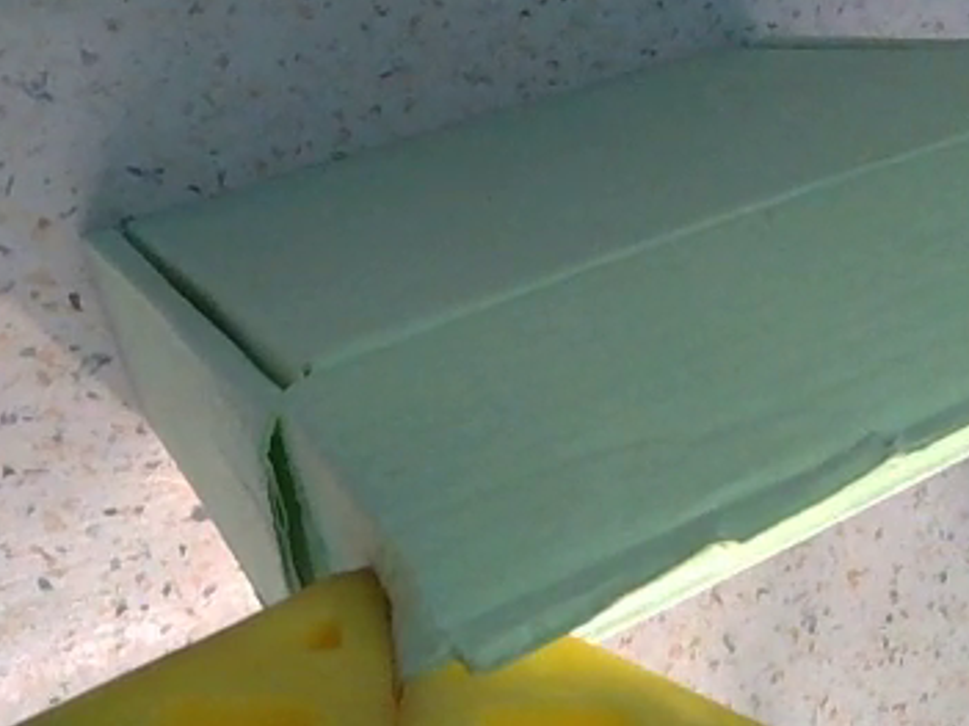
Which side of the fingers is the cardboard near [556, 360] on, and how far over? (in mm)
right: 16 millimetres
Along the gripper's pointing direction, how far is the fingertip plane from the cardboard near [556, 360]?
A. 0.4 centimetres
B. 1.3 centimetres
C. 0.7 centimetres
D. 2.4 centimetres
D
